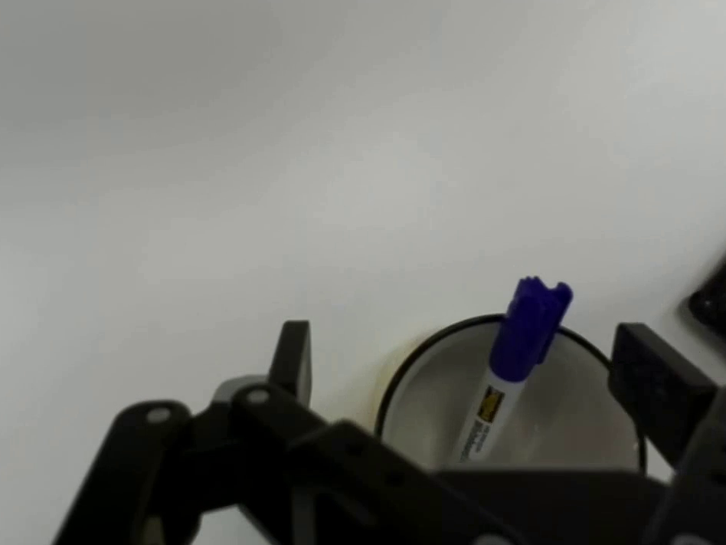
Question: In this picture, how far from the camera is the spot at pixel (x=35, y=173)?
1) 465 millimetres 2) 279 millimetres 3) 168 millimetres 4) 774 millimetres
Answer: 2

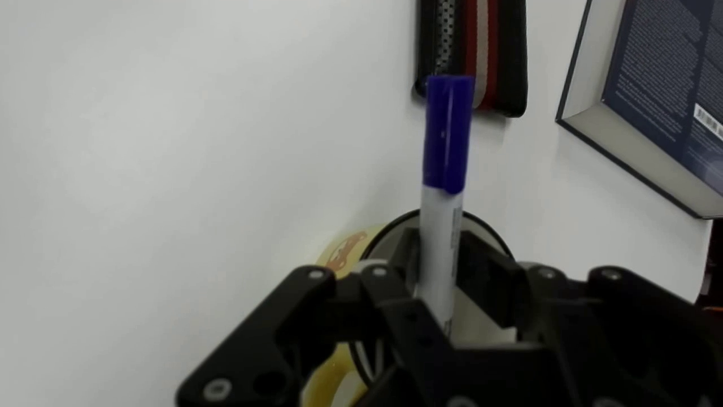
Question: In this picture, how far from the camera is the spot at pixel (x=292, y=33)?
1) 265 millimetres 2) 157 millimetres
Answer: 1

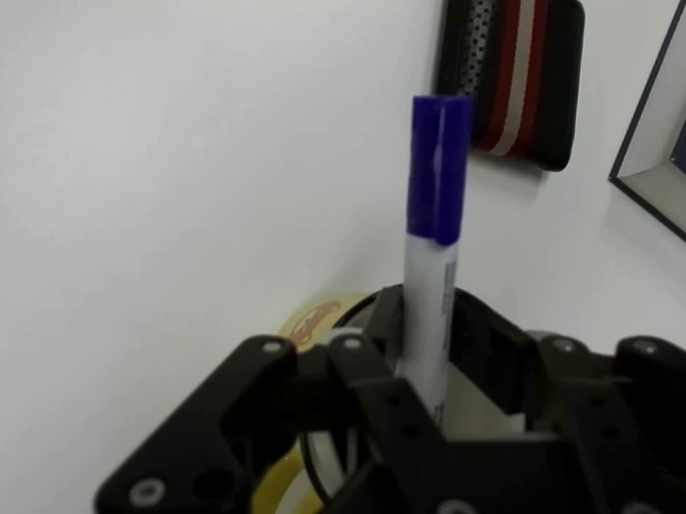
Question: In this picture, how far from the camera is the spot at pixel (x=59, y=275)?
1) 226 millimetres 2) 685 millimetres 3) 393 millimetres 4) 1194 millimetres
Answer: 1

